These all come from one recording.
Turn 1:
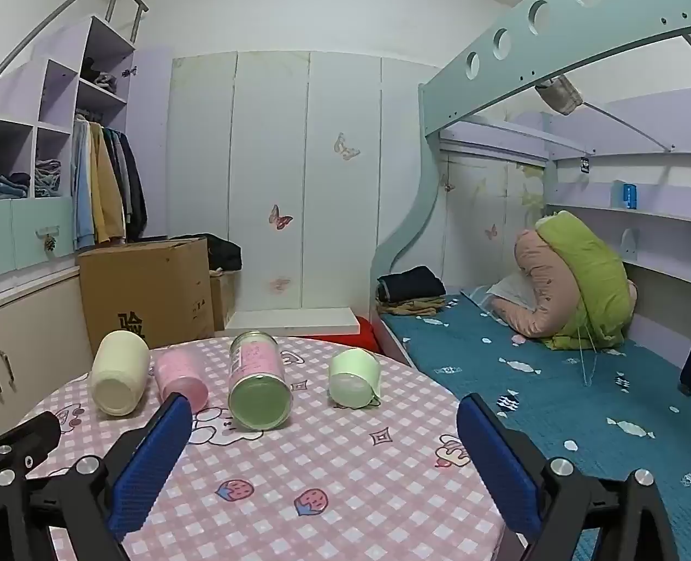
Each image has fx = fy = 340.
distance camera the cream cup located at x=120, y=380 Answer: 11.7 inches
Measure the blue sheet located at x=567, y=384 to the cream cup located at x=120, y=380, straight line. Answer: 46.3 inches
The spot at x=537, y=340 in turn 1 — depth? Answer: 50.1 inches
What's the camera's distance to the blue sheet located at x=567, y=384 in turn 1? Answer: 35.4 inches
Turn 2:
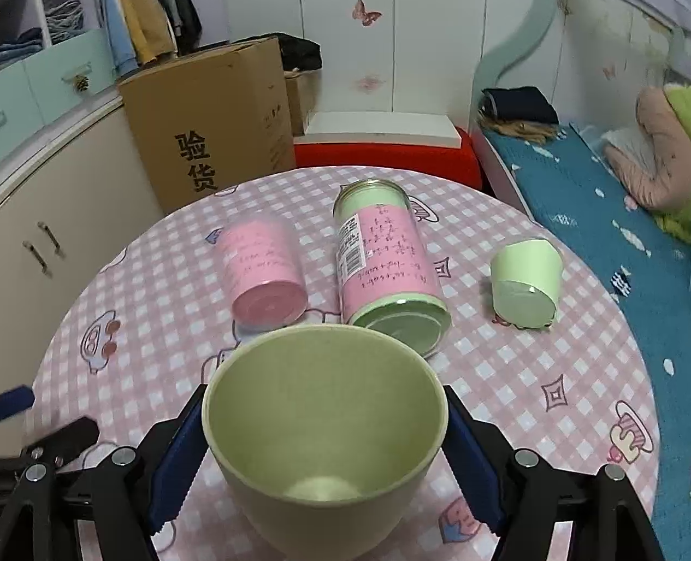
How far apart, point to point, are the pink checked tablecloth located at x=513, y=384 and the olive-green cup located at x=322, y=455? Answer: 5.8 inches
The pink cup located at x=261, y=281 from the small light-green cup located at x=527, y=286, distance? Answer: 7.0 inches
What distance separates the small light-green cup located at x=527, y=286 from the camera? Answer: 8.2 inches
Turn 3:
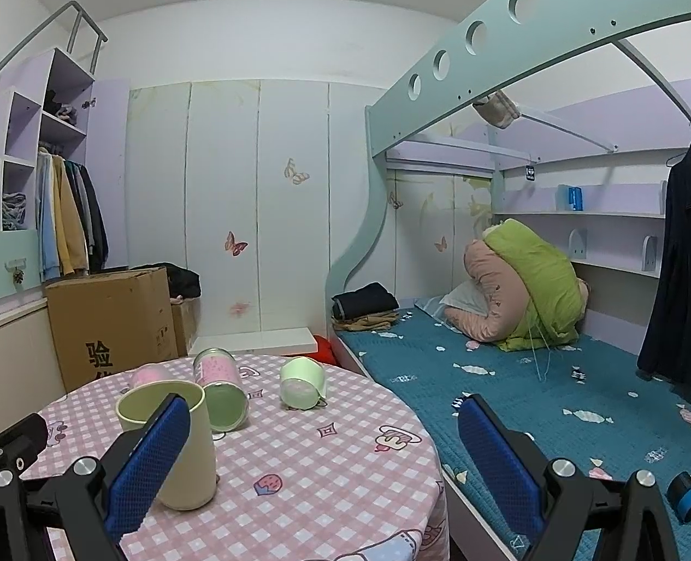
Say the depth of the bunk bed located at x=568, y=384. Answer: 37.2 inches
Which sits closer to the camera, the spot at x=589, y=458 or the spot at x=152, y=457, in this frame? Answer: the spot at x=152, y=457
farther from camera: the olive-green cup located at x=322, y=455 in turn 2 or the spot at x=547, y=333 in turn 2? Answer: the spot at x=547, y=333 in turn 2
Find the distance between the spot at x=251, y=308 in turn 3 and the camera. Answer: 70.1 inches
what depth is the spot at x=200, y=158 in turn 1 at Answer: 61.5 inches
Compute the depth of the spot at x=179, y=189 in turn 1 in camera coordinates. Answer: 62.0 inches
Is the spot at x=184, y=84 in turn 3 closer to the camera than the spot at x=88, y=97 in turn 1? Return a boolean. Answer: false
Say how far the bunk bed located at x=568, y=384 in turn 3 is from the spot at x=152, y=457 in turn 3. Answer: 49.0 inches
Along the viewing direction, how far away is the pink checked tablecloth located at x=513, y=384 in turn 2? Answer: 8.1 inches
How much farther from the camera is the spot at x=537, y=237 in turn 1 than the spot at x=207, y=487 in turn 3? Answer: 45.9 inches
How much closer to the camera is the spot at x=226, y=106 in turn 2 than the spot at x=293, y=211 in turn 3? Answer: 38.5 inches
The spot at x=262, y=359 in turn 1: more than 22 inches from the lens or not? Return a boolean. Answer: false
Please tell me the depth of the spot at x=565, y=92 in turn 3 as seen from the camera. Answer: 54.3 inches
